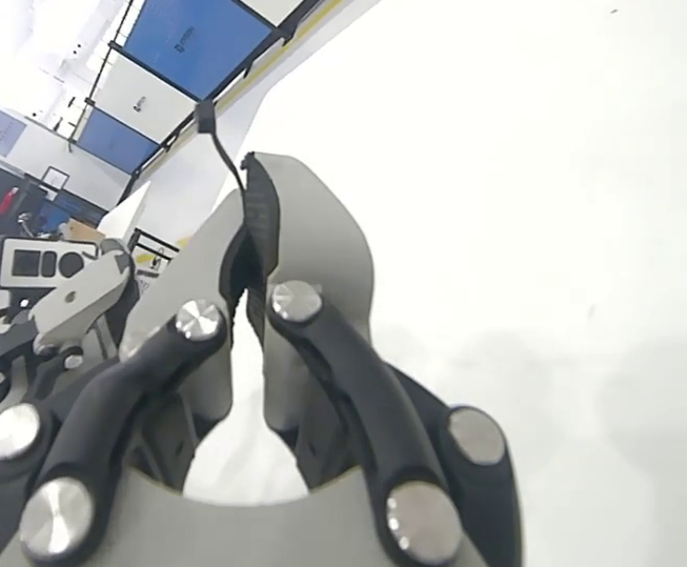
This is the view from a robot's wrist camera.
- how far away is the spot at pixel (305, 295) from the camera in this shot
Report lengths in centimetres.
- 8.9 cm.
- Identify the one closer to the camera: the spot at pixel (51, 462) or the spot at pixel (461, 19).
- The spot at pixel (51, 462).
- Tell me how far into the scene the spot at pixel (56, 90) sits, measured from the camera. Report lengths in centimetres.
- 459.9 cm.
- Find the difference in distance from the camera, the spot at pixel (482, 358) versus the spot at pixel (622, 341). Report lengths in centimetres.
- 4.7 cm.
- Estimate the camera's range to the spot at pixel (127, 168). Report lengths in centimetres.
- 441.6 cm.
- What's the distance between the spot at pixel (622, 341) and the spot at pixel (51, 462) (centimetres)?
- 20.9 cm.
